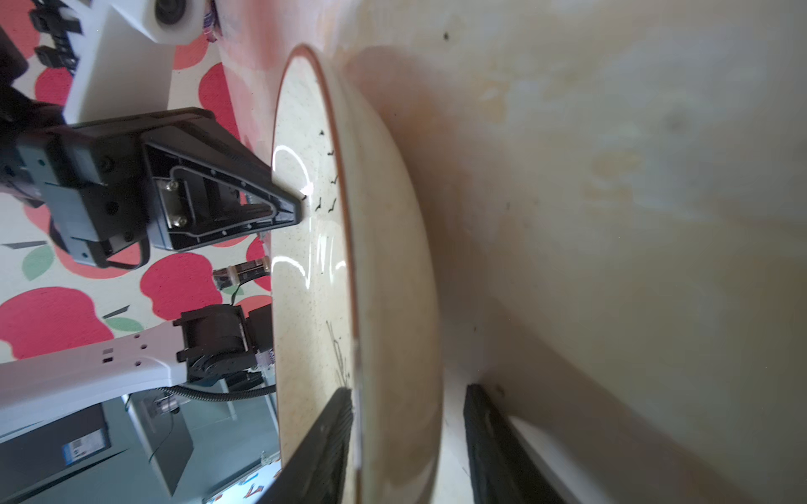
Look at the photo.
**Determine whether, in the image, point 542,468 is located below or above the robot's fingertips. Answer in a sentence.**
Point 542,468 appears below the robot's fingertips in the image.

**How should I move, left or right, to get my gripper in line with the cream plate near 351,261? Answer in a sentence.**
The cream plate near 351,261 lies to the gripper's left.

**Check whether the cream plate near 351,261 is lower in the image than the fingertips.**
No.

